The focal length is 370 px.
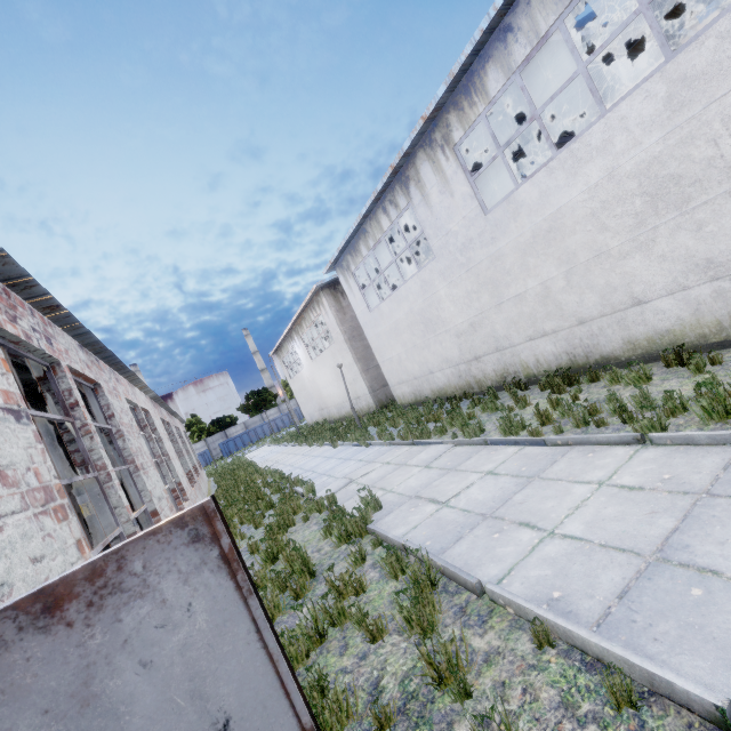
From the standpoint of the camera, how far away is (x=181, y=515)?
934mm

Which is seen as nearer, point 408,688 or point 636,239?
point 408,688

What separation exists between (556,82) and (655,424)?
13091 mm

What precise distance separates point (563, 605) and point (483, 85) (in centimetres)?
1034

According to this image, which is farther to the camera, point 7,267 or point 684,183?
point 684,183

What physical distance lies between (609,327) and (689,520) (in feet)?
20.2

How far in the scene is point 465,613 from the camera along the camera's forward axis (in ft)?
11.1

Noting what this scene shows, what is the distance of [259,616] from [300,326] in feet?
84.7

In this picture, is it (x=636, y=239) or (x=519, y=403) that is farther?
(x=519, y=403)

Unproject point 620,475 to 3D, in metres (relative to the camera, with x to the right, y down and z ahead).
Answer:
(3.06, 1.32, 4.38)

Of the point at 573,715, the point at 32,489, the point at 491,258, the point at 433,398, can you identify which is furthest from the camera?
the point at 433,398

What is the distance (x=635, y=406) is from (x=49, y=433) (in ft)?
45.6

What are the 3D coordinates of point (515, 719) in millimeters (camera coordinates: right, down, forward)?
(958, 2254, 2330)

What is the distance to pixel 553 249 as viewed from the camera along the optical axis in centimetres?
873

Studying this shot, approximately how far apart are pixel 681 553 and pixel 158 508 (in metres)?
7.45

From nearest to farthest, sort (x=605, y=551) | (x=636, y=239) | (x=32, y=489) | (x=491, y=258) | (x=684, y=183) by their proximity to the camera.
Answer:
(x=32, y=489) < (x=605, y=551) < (x=684, y=183) < (x=636, y=239) < (x=491, y=258)

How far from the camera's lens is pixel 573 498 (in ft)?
14.3

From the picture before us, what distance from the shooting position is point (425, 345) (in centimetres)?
1452

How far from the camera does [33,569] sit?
234 cm

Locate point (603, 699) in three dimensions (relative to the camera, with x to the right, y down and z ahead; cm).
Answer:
(144, 202, 221)

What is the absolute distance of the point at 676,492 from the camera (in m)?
3.66

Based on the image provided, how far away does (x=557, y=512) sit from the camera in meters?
4.24

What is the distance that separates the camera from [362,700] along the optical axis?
2973 millimetres
